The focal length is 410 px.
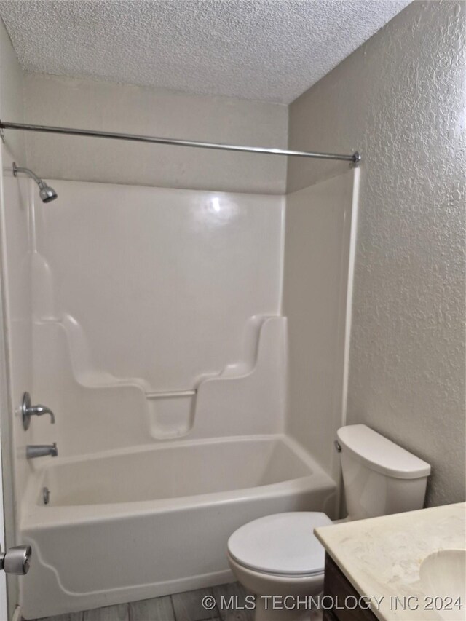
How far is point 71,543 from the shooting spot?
1693mm

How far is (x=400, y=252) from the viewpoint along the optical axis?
5.08ft

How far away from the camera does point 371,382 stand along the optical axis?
5.69 ft

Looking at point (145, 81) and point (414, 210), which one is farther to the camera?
point (145, 81)

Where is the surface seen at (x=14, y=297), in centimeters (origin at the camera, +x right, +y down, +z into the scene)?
(-90, -5, 170)

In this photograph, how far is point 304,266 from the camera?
2.34 meters

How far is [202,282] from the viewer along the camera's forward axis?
2496mm

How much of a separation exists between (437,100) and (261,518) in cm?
165

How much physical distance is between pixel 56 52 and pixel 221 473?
2358 mm

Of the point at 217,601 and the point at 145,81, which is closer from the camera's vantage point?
the point at 217,601

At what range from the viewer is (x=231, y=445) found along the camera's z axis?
8.20ft

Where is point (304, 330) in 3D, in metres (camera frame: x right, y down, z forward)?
(0.41, 0.12, 2.34)

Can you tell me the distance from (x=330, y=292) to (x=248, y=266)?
26.6 inches

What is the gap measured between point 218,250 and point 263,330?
1.85 ft

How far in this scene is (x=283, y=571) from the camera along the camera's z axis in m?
1.38

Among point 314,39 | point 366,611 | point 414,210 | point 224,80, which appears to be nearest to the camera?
point 366,611

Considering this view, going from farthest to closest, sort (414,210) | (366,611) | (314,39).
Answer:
1. (314,39)
2. (414,210)
3. (366,611)

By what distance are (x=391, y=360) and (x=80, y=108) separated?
2.03 m

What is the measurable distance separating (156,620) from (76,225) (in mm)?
1911

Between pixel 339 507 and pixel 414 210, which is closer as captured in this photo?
pixel 414 210

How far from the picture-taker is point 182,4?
4.96 ft

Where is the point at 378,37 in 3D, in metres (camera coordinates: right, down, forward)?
(0.58, -1.09, 1.65)

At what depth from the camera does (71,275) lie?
2266 millimetres
